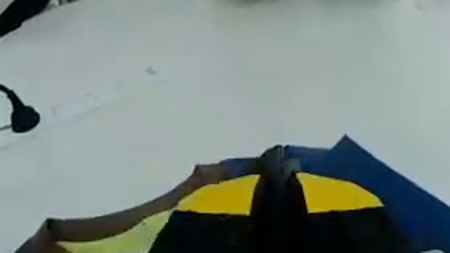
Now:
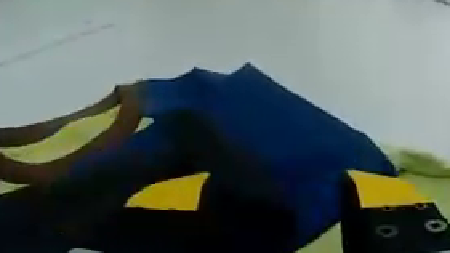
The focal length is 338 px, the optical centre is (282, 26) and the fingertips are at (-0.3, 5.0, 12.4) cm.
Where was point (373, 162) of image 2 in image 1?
out of view
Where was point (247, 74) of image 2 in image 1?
[348, 152]
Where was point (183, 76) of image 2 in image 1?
[271, 151]
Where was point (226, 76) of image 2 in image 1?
[324, 154]
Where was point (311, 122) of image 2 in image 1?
[423, 213]
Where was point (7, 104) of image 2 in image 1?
[72, 173]
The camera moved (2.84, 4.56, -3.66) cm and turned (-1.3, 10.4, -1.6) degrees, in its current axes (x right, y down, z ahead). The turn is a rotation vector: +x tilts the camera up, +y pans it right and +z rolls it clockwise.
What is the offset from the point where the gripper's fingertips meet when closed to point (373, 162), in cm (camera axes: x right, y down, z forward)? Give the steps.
In image 1: out of view, so can't triangulate
Depth by eye ≈ 17.8 cm
Right of the camera ≈ 5.3 cm
Down from the camera ≈ 7.8 cm
From the fingertips = (right, down, depth) - fingertips = (5.3, 7.8, 17.8) - (-0.3, 5.0, 12.4) = (5.6, 2.8, 5.4) cm
Between the fingers? no
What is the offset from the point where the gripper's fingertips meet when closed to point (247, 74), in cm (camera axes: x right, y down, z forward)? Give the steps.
In image 1: (348, 152)
Lens distortion: too large to triangulate
Depth by eye ≈ 27.4 cm
Right of the camera = (x - centre x) * depth / focal length = (247 - 282) * 27.4 / 338 = -2.8 cm
Down from the camera = (y - centre y) * depth / focal length = (74 - 26) * 27.4 / 338 = 3.9 cm
From the fingertips = (right, down, depth) - fingertips = (-2.8, 3.9, 27.4) - (-0.3, 5.0, 12.4) = (-2.5, -1.1, 15.0) cm
Between the fingers? no
